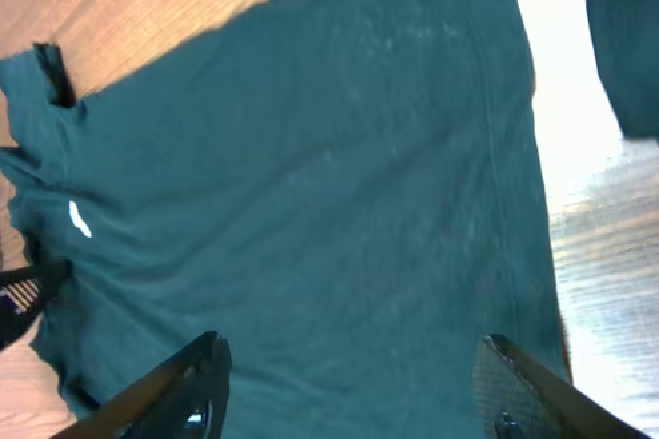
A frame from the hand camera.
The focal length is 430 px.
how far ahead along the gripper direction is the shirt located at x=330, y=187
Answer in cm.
18.4 centimeters
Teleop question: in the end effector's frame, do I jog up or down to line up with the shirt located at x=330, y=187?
down
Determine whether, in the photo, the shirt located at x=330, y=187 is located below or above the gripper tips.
above
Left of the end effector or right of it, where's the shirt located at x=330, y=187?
left
